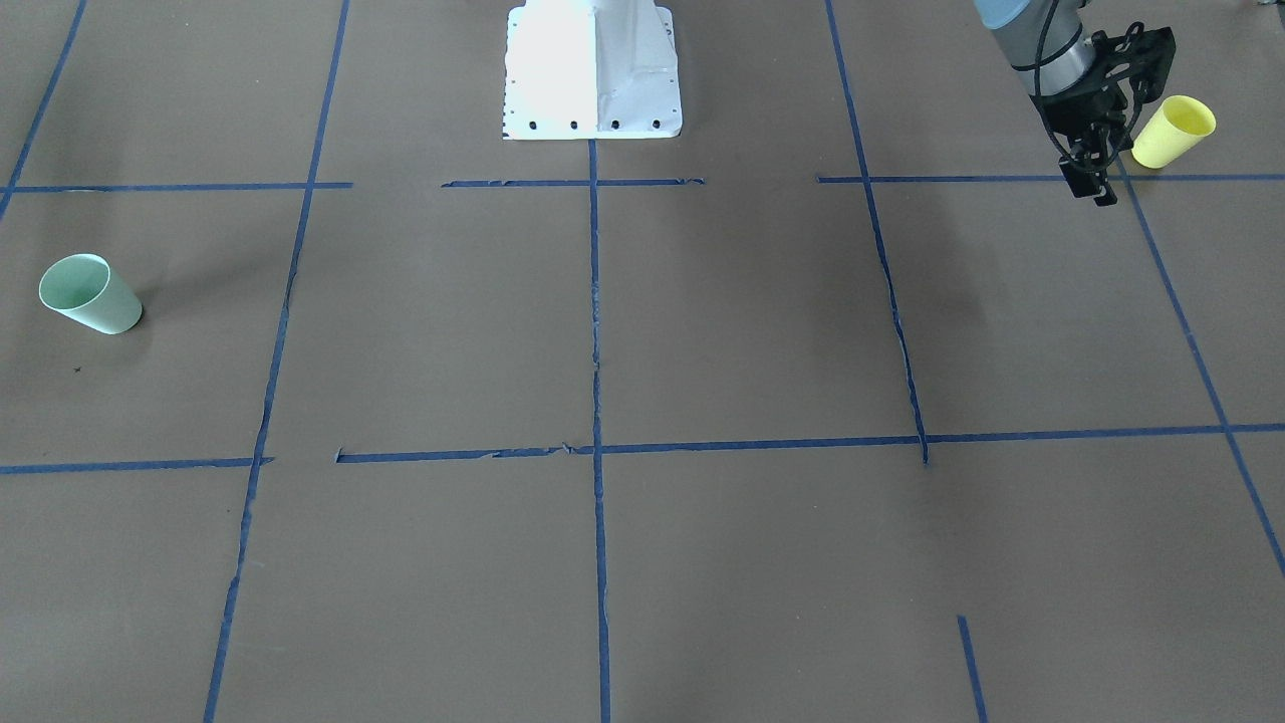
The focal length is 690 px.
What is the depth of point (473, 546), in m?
0.781
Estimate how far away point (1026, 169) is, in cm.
104.5
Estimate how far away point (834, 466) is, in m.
0.839
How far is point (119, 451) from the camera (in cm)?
81.1
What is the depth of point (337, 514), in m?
0.792
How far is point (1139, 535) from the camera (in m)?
0.819
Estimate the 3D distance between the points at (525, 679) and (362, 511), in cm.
26.4
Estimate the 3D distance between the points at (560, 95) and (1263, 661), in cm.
113.0
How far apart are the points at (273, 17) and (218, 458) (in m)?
0.729
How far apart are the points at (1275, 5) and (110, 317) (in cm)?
184.7
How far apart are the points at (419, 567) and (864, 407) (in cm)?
56.6
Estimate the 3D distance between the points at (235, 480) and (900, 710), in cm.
78.2
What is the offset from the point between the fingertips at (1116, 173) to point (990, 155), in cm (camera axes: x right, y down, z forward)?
-6.1, -8.2, 19.3
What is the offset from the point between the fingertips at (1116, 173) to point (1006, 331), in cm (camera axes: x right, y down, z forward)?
-10.6, 19.4, 6.1
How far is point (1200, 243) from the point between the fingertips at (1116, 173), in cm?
27.2
